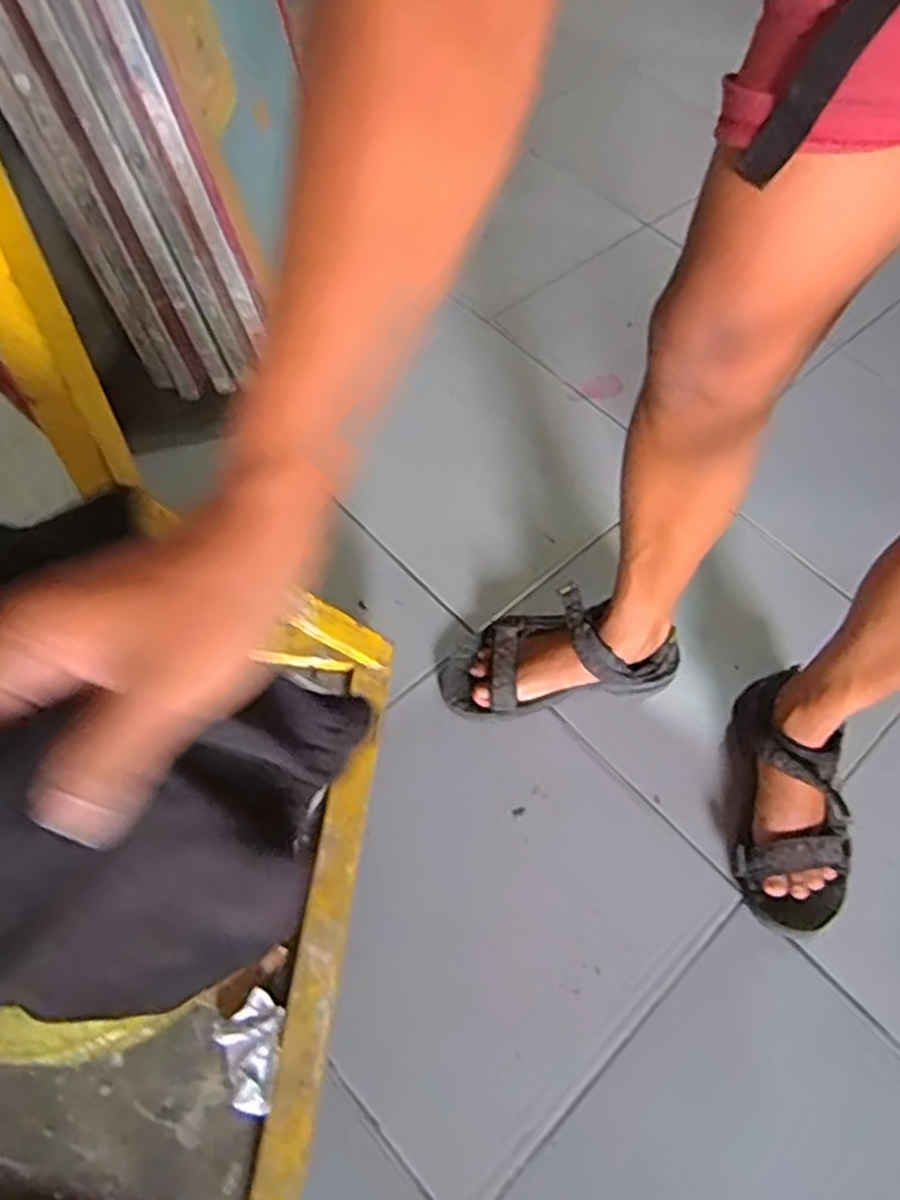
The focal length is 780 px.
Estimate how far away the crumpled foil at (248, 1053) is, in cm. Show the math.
Endpoints: (258, 987), (240, 1114)
Physical size ≈ 10.4 cm
Size in the image = √((258 − 240)² + (1114 − 987)²) = 128 px
Distance from the camera = focal length × physical size / size in the image = 780 × 10.4 / 128 = 63.4 cm
